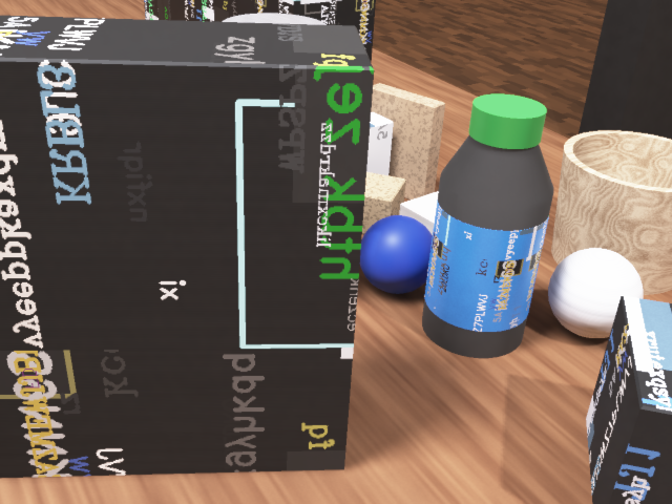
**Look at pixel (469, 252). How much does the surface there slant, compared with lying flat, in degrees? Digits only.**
90

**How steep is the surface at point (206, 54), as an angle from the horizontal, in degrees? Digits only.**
0

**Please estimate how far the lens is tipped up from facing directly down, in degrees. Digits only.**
60

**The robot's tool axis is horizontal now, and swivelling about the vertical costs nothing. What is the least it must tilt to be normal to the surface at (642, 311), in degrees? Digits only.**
90

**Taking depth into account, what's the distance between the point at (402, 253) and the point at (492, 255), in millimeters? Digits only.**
57

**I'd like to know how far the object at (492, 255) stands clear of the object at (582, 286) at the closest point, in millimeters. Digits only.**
10

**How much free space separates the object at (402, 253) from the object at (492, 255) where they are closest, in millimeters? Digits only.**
4

